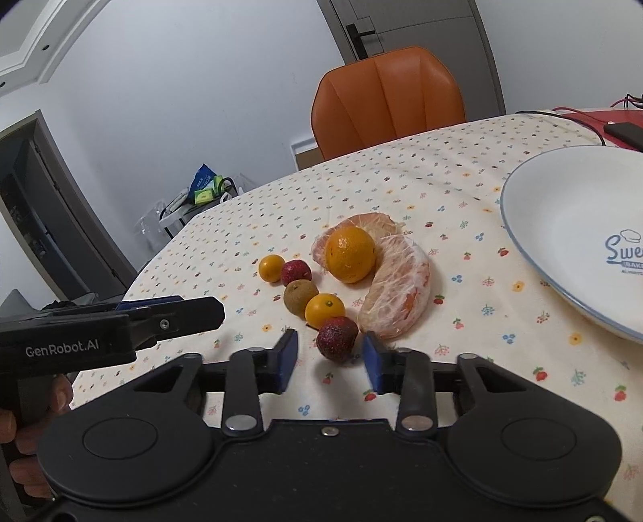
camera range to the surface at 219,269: 32.4 cm
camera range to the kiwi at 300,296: 19.9 cm
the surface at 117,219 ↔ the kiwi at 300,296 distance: 286.6 cm
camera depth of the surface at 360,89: 82.8 cm
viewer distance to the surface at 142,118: 167.4 cm
